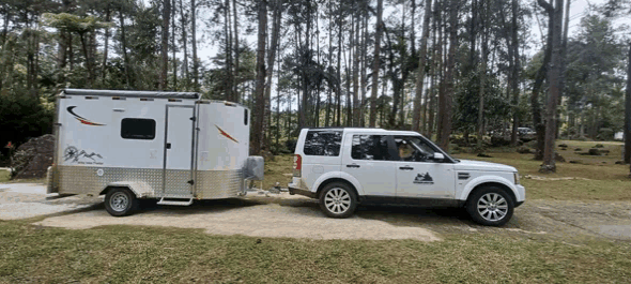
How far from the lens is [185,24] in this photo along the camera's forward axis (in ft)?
77.5

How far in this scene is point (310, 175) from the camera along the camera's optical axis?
641cm

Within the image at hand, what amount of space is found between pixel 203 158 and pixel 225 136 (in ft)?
1.90

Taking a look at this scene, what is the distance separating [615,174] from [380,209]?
12876 mm

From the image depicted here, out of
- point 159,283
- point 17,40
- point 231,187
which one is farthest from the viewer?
point 17,40

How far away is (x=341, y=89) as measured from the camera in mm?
29214

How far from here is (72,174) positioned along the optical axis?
253 inches

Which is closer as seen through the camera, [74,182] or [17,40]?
[74,182]

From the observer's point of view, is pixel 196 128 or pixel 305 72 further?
pixel 305 72

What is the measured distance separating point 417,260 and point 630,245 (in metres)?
3.47

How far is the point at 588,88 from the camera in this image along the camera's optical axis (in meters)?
17.2

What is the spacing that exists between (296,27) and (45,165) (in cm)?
1889

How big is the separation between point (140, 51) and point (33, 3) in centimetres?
704

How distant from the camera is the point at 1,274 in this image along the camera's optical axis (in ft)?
11.8

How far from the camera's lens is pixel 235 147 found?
6818mm

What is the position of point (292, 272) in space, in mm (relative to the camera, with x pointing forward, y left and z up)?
(3714, 258, -1455)

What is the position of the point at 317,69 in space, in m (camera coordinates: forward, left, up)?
(23.89, -0.11, 5.27)

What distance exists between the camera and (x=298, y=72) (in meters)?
24.5

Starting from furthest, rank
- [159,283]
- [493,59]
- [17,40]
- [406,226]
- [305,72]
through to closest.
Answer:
[493,59]
[305,72]
[17,40]
[406,226]
[159,283]

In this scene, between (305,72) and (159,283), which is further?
(305,72)

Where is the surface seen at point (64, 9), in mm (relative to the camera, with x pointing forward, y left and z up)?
(16344, 12440, 6581)

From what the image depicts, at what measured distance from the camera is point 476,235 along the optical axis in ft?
17.3

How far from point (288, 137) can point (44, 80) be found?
69.1ft
